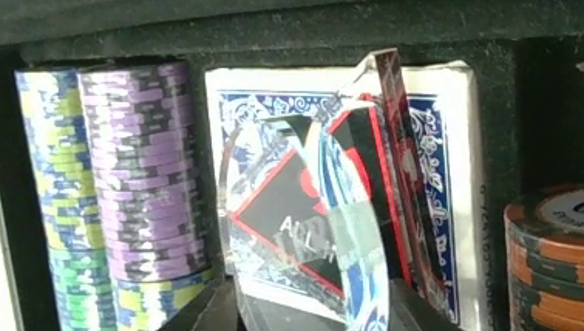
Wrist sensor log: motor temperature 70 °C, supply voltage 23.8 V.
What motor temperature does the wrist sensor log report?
The wrist sensor log reports a motor temperature of 70 °C.

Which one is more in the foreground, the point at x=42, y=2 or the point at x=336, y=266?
The point at x=336, y=266.

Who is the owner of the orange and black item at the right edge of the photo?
The photo does not show who owns the orange and black item.

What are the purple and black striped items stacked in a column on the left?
Poker chips

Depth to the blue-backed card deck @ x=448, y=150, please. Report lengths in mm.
Its depth is about 146 millimetres.

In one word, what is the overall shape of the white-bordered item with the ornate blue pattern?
Rectangular

